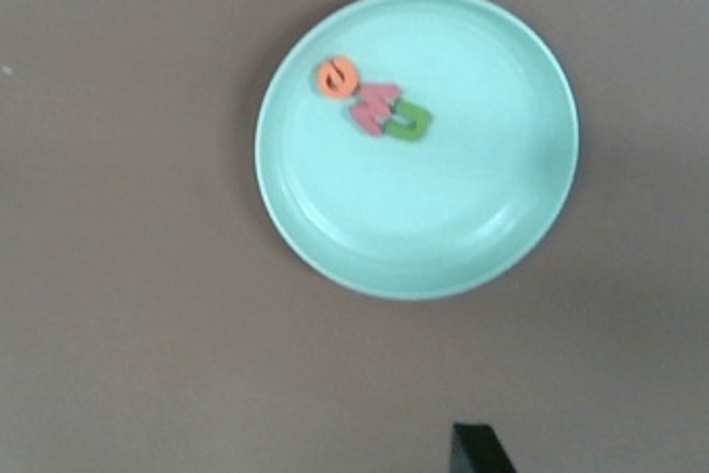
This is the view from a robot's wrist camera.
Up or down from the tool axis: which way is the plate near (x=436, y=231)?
Down
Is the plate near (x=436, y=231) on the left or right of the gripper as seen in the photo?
Right
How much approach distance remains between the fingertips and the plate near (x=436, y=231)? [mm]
Roughly 362 mm
